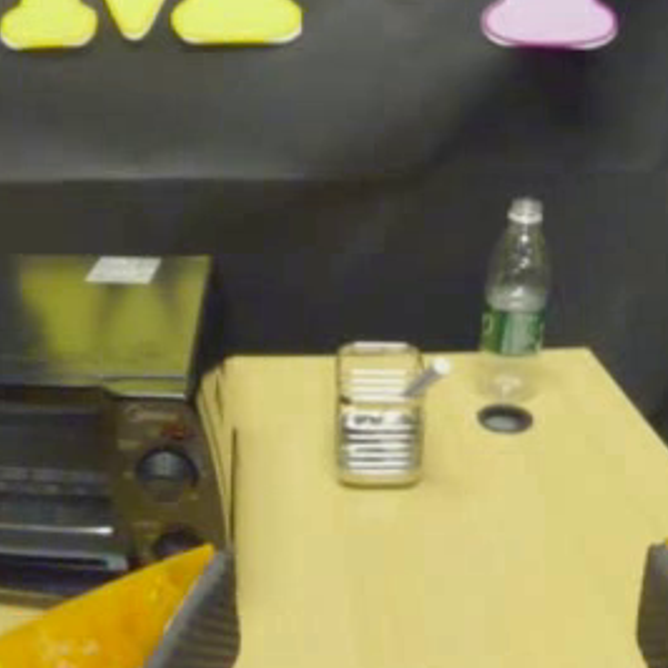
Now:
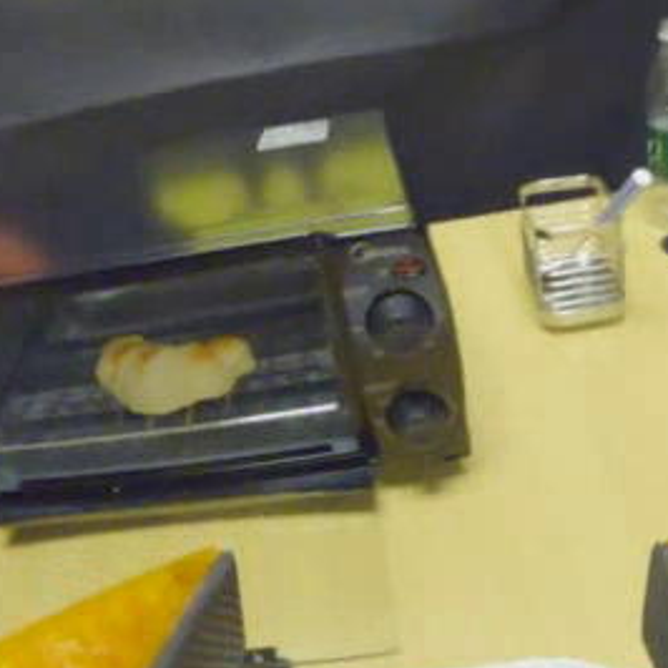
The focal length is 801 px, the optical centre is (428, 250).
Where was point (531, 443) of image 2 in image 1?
[297, 590]
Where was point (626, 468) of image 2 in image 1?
[382, 632]
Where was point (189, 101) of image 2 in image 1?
[58, 196]
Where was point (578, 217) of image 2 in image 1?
[393, 381]
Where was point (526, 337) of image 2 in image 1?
[317, 488]
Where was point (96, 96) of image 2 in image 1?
out of view
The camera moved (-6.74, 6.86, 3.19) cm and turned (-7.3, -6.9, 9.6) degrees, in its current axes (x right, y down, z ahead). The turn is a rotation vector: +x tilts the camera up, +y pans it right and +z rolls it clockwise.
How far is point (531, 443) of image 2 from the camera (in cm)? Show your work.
In image 1: (297, 590)
Lens distortion: too large to triangulate
Depth by eye: about 50.6 cm
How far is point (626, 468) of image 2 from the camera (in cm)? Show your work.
In image 1: (382, 632)
Lens distortion: too large to triangulate
Depth by eye: about 47.0 cm
